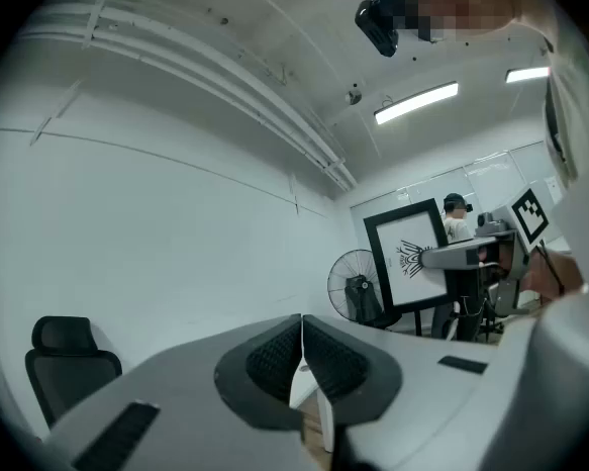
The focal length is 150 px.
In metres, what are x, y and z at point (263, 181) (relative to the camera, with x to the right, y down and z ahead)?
(-0.355, -0.610, 1.654)

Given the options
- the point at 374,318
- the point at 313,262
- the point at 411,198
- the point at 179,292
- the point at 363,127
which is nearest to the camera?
the point at 179,292

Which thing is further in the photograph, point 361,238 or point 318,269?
point 361,238

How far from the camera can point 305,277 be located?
5.524 ft

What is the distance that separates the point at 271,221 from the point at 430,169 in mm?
2913

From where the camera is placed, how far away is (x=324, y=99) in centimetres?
220.3

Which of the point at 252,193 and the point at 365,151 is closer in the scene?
the point at 252,193

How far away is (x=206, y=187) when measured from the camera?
43.10 inches

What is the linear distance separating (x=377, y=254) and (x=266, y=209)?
1441 millimetres

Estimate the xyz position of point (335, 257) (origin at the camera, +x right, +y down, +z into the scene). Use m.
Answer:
(0.681, 0.359, 2.439)

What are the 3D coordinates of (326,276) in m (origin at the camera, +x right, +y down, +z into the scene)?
(0.447, 0.571, 2.046)

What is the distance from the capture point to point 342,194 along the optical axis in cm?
310.0

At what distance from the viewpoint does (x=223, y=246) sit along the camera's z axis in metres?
1.082

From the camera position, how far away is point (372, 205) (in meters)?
2.690

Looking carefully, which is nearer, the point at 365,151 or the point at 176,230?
the point at 176,230

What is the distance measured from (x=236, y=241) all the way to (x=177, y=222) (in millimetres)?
460

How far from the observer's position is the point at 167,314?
0.661 m

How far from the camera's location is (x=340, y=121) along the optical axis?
99.79 inches

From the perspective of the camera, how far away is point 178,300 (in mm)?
736

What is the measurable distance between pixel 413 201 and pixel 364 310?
2074mm

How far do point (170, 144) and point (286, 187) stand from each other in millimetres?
1387

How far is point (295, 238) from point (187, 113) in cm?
174.0

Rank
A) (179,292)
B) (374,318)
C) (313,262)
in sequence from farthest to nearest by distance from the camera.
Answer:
(313,262), (374,318), (179,292)
